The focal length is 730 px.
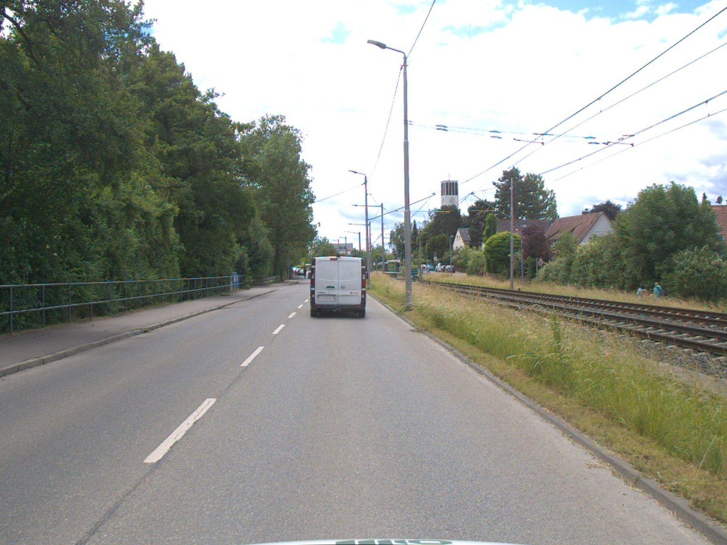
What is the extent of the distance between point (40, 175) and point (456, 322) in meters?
13.9

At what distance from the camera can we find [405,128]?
25895mm

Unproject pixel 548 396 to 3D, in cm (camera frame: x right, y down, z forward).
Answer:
(217, 139, 865)

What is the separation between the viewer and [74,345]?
1545 cm

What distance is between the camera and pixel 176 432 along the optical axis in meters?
6.99

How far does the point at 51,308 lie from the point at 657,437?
18.2m

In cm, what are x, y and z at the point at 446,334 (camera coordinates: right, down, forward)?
(195, 140, 1722)

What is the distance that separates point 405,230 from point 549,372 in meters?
16.0

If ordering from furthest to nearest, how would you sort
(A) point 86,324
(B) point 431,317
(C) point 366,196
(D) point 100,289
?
(C) point 366,196, (D) point 100,289, (A) point 86,324, (B) point 431,317

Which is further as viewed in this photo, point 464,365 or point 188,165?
point 188,165

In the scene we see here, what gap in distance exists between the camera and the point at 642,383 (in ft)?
24.3

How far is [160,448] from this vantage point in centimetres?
637

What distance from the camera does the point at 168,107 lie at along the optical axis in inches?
1731

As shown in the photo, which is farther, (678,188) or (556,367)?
(678,188)

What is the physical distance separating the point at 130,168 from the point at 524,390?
1447cm

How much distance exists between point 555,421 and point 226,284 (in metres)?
48.6

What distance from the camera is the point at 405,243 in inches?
1019

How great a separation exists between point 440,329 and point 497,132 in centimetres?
993

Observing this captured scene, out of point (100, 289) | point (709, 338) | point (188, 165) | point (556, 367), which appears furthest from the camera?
point (188, 165)

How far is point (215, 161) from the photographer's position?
4339 cm

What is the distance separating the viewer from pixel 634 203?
5123 centimetres

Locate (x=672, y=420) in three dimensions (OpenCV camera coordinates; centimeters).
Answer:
(278, 127, 663)

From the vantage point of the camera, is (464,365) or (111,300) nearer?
(464,365)
